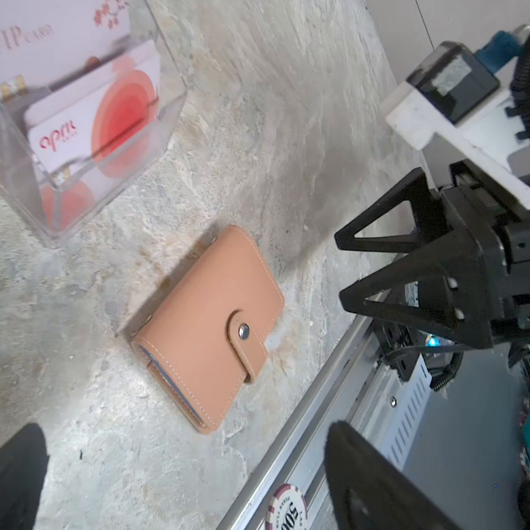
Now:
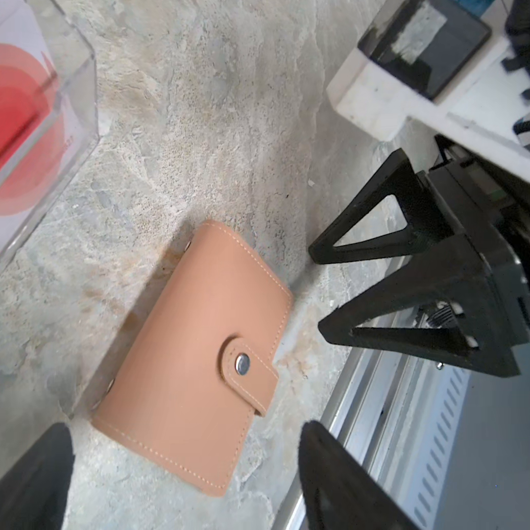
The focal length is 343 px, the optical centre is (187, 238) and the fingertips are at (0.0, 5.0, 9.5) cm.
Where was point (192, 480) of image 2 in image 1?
[193, 417]
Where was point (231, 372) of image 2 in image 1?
[235, 334]
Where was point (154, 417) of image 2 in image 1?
[178, 350]
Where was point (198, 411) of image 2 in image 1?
[208, 357]
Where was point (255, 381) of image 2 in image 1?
[251, 349]
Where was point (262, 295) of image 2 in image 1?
[264, 292]
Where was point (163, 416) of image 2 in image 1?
[183, 350]
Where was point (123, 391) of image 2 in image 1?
[159, 323]
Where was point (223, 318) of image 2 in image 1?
[234, 296]
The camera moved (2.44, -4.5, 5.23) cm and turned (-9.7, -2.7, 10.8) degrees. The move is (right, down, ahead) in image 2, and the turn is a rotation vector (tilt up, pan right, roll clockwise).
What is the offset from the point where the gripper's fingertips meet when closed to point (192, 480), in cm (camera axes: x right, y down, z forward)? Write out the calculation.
Match in image 1: (193, 417)
Lens distortion: small
Without the rotation = (193, 417) rotated by (9.7, 2.7, -10.8) degrees = (234, 344)
Shift in y = 344 - 480 = -136 px
Pixels from centre = 344 - 238 = 106 px
Depth = (focal length × move down - pixels from centre × move ahead) / shift = (343 × (-4.5) - 106 × 5.23) / (-136) = (-1543.5 - 554.38) / (-136) = -2097.88 / (-136) = 15.4 cm
Right of the camera ≈ 0.3 cm
Down from the camera ≈ 10.2 cm
Offset = (right, down, depth) - fingertips = (0.3, 10.2, 15.4) - (0.0, 5.0, 9.5) = (0.3, 5.2, 5.9) cm
Is that point where the fingertips would close? no
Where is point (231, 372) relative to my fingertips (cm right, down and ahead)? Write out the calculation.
Match in image 1: (235, 334)
Lens distortion: small
Without the rotation = (235, 334) rotated by (9.7, 2.7, -10.8) degrees = (261, 263)
Shift in y = 263 - 372 = -109 px
Pixels from centre = 263 - 238 = 25 px
Depth = (focal length × move down - pixels from centre × move ahead) / shift = (343 × (-4.5) - 25 × 5.23) / (-109) = (-1543.5 - 130.75) / (-109) = -1674.25 / (-109) = 15.4 cm
Right of the camera ≈ 2.0 cm
Down from the camera ≈ 5.6 cm
Offset = (right, down, depth) - fingertips = (2.0, 5.6, 15.4) - (0.0, 5.0, 9.5) = (2.0, 0.6, 5.9) cm
Is that point where the fingertips would close? no
